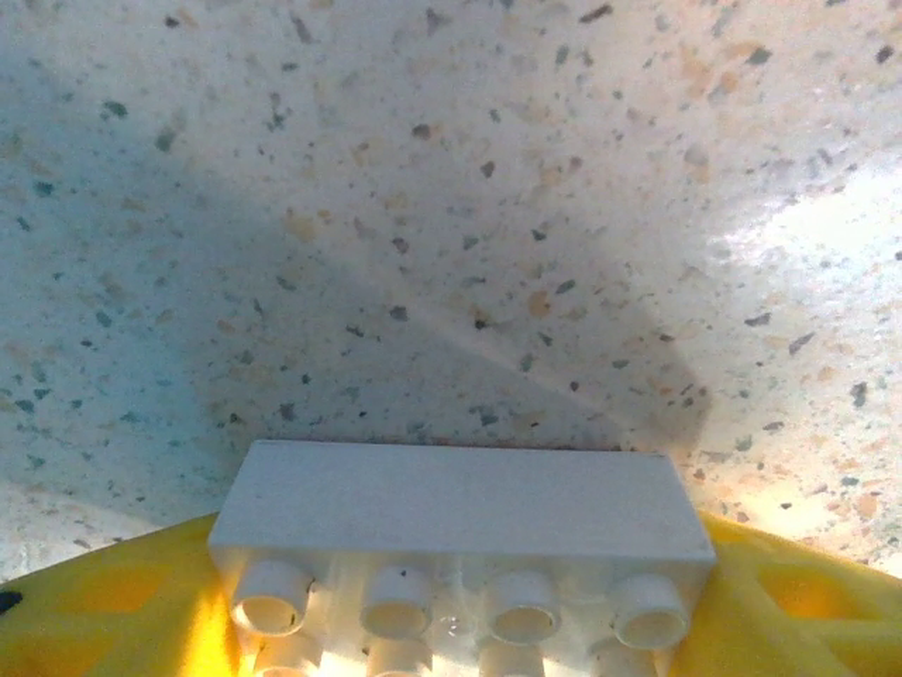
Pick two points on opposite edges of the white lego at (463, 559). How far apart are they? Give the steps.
Actual size ≈ 6.4 cm
Edge pixels: (213, 559), (713, 559)
Size in the image = 713 - 213 = 500 px
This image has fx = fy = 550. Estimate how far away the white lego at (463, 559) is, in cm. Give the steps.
Distance = focal length · actual size / size in the image = 550 · 6.4 / 500 = 7.0 cm
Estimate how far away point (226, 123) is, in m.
0.061
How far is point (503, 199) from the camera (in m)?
0.065
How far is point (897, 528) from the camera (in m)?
0.093
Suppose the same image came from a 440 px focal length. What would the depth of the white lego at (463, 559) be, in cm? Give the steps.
Distance = focal length · actual size / size in the image = 440 · 6.4 / 500 = 5.6 cm
